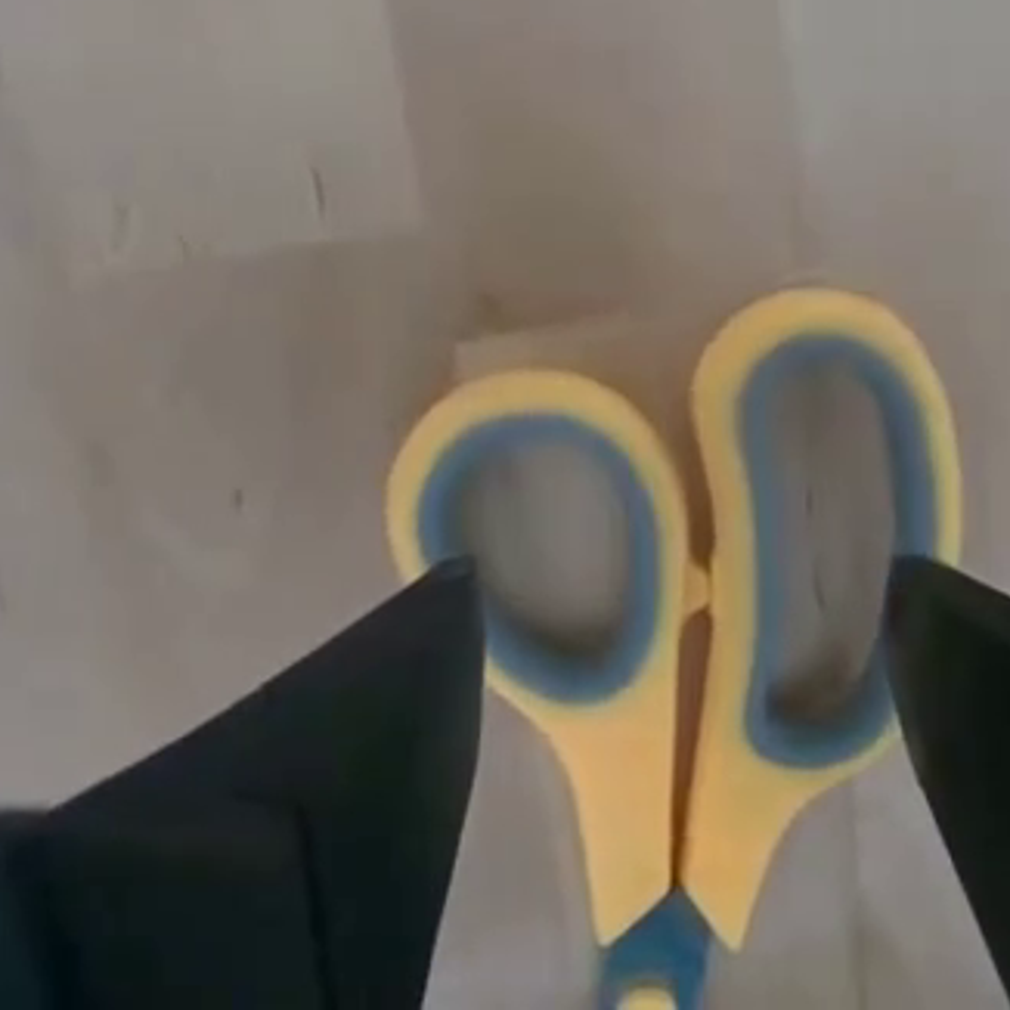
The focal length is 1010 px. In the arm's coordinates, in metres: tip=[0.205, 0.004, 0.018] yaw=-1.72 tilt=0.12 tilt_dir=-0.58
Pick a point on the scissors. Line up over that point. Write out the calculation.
Scissors: at (673, 593)
Going straight down, the gripper lands at: (645, 534)
Gap right in the picture ≈ 0.003 m
Gap up in the picture ≈ -0.008 m
Picture right, in the arm's axes = (cos(yaw), sin(yaw)) = (cos(-1.72), sin(-1.72)) = (-0.149, -0.989)
Picture up, in the arm's axes = (-sin(yaw), cos(yaw)) = (0.989, -0.149)
Move = gap right × picture right + gap up × picture up = 0.003 × (-0.149, -0.989) + (-0.008) × (0.989, -0.149) = (-0.008, -0.002) m
New position = tip + move = (0.205, 0.004) + (-0.008, -0.002) = (0.197, 0.002) m
Distance to move = √((-0.008)² + (-0.002)²) = 0.008 m
Lined up before the move (within 0.02 m)? 0.008 < 0.02, so yes
